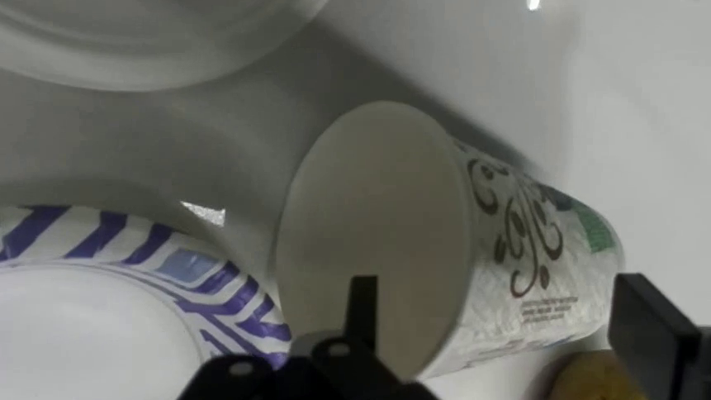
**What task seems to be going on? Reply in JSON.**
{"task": "picking up or handling a paper cup"}

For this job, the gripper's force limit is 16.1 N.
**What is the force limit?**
The force limit is 16.1 N.

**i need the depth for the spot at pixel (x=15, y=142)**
17.5 cm

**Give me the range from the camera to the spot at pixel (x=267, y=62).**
20.2 cm

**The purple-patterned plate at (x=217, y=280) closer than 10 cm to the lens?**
nope

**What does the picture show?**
A patterned paper cup lies on its side on a white surface, near dishes and a dark gripper.

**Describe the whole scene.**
A paper cup with brown swirls lies tipped over on a shiny white surface, its open end facing left. A plate with a purple and white striped rim is at the lower left, and part of a plain whitish round dish is at the upper left. Black gripper parts show along the bottom and right, with part of a rounded yellowish-brown object at the lower right.

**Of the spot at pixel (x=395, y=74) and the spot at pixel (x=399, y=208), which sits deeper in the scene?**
the spot at pixel (x=395, y=74)

